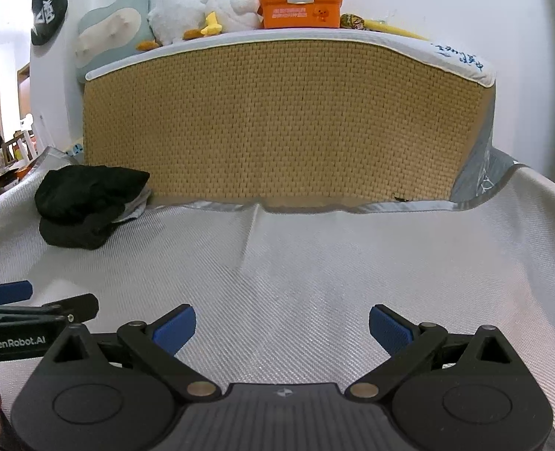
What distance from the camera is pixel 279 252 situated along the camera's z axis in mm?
460

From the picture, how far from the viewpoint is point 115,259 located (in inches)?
17.45

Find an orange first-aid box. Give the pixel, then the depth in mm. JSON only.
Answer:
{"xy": [300, 6], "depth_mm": 470}

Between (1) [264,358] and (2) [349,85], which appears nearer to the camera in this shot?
(1) [264,358]

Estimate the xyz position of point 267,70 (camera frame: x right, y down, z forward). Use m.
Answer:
(-0.024, -0.337, 0.529)

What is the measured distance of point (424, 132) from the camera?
53.7 centimetres

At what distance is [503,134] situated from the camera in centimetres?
61.3

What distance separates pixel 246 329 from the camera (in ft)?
1.054

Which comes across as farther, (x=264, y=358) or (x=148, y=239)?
(x=148, y=239)

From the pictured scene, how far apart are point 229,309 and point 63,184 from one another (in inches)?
17.89

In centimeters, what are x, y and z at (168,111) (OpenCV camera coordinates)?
(-26.1, -27.5, 58.1)

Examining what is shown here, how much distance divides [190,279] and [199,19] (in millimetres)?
631

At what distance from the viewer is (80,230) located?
1.428ft

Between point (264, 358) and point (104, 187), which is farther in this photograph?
point (104, 187)

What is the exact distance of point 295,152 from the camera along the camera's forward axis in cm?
58.2

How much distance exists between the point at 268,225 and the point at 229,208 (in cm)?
11.5

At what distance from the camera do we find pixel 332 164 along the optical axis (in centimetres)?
58.1

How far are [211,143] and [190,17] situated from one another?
0.369 metres
